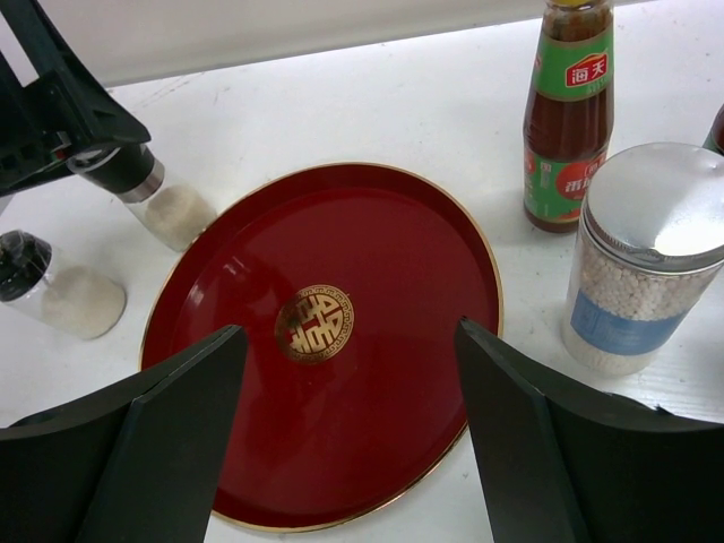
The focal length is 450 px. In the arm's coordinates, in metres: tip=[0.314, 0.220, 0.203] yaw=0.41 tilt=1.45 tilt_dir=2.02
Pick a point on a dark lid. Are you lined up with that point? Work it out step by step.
Dark lid: at (26, 253)
Where the gripper would land if lowered vertically: (440, 440)
Gap right in the image ≈ -0.310 m
Gap up in the image ≈ 0.149 m
Image right, in the arm's axes = (cos(yaw), sin(yaw)) = (cos(0.41), sin(0.41)) = (0.917, 0.399)
Image up, in the arm's axes = (-sin(yaw), cos(yaw)) = (-0.399, 0.917)
Move = gap right * image right + gap up * image up = -0.310 * (0.917, 0.399) + 0.149 * (-0.399, 0.917) = (-0.344, 0.013) m
Goal = tip + move = (0.314, 0.220) + (-0.344, 0.013) = (-0.030, 0.233) m
Length of the move = sqrt((-0.344)^2 + 0.013^2) = 0.344 m
Lined up (within 0.02 m)? 0.344 >= 0.02, so no
